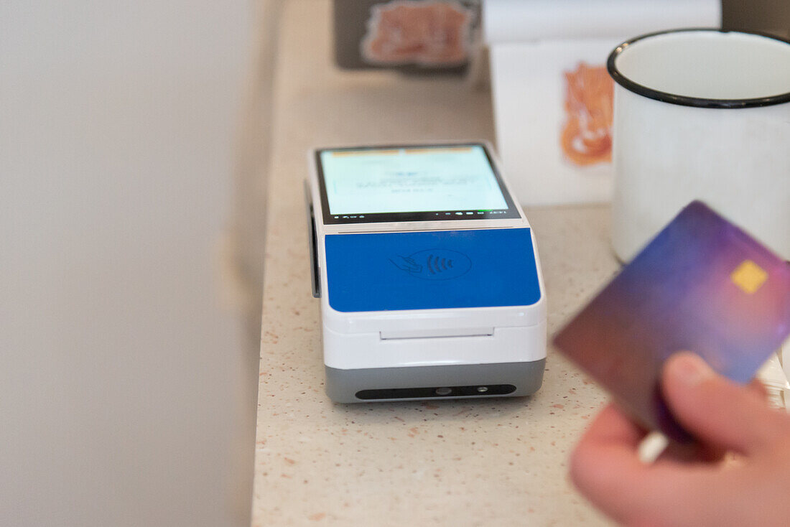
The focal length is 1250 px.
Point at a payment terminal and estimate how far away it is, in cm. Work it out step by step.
Position in the image: (424, 275)
Endpoints: (363, 147), (481, 395)
Size in the image = sqrt((481 - 363)**2 + (395 - 147)**2) = 275 px
True size ~ 10.8 cm
Depth = focal length * true size / size in the image = 1250 * 10.8 / 275 = 49.1 cm
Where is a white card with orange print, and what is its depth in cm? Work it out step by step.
Position in the image: (555, 118)
Endpoints: (546, 41), (563, 202)
Size in the image = sqrt((563 - 546)**2 + (202 - 41)**2) = 162 px
True size ~ 8.3 cm
Depth = focal length * true size / size in the image = 1250 * 8.3 / 162 = 64.0 cm
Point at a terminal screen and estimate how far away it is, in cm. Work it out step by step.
Position in the image: (411, 185)
Endpoints: (321, 182), (504, 187)
Size in the image = sqrt((504 - 321)**2 + (187 - 182)**2) = 183 px
True size ~ 8.2 cm
Depth = focal length * true size / size in the image = 1250 * 8.2 / 183 = 56.0 cm
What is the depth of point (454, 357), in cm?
47.9
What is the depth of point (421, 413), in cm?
49.7
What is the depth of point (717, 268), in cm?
42.5
